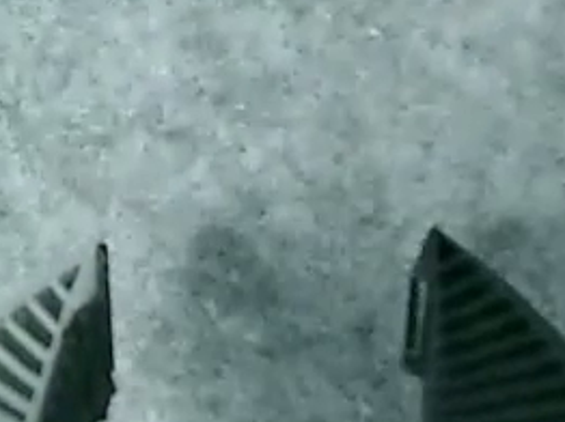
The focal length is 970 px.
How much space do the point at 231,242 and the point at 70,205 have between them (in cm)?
2.2

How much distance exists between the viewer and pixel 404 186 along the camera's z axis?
0.128m

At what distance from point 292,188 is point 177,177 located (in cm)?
1.5

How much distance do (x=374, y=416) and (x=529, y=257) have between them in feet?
0.096

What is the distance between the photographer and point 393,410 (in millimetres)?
133

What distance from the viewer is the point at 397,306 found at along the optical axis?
130 mm

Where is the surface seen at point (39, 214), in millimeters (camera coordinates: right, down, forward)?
(-33, 1, 131)

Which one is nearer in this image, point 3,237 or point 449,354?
point 449,354

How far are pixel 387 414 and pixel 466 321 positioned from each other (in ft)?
0.104

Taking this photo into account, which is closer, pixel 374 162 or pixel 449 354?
pixel 449 354

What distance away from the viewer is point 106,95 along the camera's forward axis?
12.8 centimetres

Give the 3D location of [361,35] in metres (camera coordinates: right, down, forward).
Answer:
(0.010, -0.023, 0.124)

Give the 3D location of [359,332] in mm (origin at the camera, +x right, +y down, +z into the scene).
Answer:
(10, 16, 131)

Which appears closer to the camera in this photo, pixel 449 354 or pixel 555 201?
pixel 449 354

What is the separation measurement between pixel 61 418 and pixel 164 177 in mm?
41

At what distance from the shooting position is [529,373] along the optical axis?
9.9cm

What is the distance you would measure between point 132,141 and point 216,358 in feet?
0.103

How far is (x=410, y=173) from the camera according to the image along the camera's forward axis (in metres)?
0.127

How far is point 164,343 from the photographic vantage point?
0.436 feet

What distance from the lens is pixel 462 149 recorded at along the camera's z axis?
0.126 meters

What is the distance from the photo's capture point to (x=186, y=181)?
129mm
